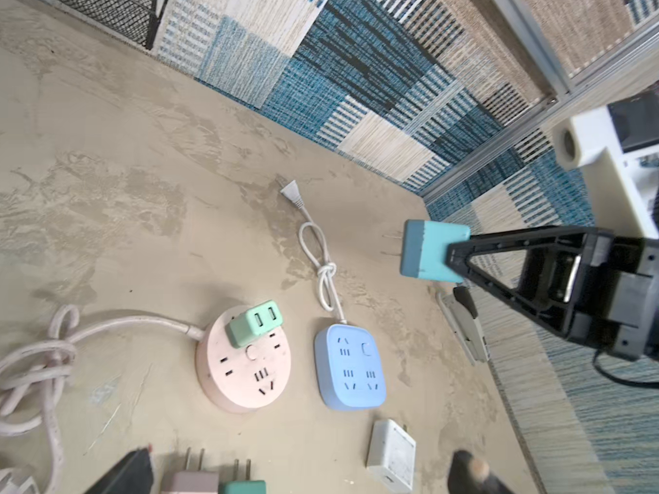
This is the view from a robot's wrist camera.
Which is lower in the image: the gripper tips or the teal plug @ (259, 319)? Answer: the gripper tips
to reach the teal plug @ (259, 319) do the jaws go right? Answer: no
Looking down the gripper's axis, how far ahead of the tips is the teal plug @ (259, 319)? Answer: 192 mm
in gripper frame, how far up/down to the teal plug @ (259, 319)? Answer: down by 115 mm
